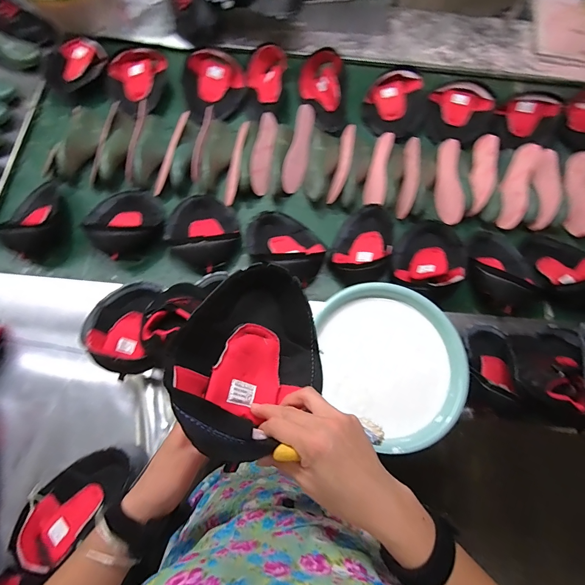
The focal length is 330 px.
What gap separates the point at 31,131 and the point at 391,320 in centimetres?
103.3

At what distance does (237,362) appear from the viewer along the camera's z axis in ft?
1.170

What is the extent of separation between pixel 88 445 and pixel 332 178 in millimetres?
824

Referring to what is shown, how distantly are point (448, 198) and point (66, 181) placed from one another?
0.975 metres

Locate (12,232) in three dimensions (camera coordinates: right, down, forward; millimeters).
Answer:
(-639, -138, 745)

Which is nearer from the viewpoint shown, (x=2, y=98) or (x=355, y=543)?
(x=355, y=543)

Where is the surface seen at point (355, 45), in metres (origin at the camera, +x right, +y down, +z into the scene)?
(0.194, -0.761, 1.003)

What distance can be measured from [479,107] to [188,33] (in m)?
0.857

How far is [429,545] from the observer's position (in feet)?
0.862

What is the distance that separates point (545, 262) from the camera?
32.78 inches

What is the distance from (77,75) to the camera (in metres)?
0.906

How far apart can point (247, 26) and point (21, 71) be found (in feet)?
2.138

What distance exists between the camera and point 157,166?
87.4 centimetres

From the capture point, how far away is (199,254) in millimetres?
750

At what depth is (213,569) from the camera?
24.0cm

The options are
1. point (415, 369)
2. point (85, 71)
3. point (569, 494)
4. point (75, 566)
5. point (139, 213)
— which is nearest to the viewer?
point (75, 566)

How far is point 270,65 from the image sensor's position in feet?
2.958

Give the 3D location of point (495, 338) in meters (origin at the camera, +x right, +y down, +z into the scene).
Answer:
(0.440, 0.099, 0.706)

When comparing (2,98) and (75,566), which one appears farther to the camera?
(2,98)

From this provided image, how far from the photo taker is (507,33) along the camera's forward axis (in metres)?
1.026

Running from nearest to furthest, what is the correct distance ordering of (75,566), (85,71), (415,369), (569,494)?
(75,566), (415,369), (85,71), (569,494)

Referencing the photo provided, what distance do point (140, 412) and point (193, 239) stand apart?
0.380 m

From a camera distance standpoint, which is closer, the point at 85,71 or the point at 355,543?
the point at 355,543
